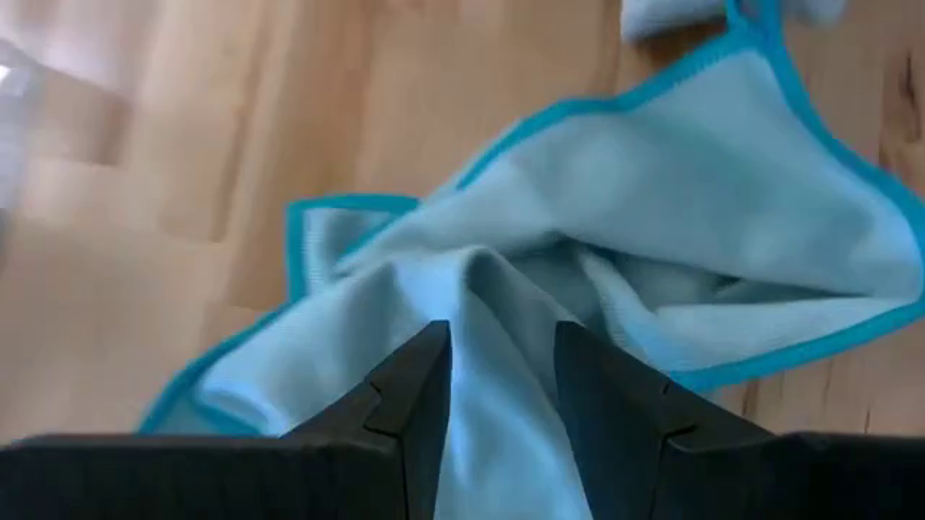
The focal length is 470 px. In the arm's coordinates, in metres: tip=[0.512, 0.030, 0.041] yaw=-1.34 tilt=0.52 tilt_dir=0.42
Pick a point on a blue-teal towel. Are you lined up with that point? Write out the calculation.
Blue-teal towel: pixel (680, 217)
Where the gripper would land: (510, 345)
Gap right in the image ≈ 0.050 m
Gap up in the image ≈ 0.037 m
Image right, in the arm's axes = (cos(yaw), sin(yaw)) = (cos(-1.34), sin(-1.34)) = (0.229, -0.973)
Image up, in the arm's axes = (-sin(yaw), cos(yaw)) = (0.973, 0.229)
Move = gap right × image right + gap up × image up = 0.050 × (0.229, -0.973) + 0.037 × (0.973, 0.229) = (0.047, -0.040) m
New position = tip + move = (0.512, 0.030) + (0.047, -0.040) = (0.559, -0.010) m
Distance to move = √(0.047² + (-0.040)²) = 0.062 m
Lined up (within 0.02 m)? 0.062 ≥ 0.02, so no
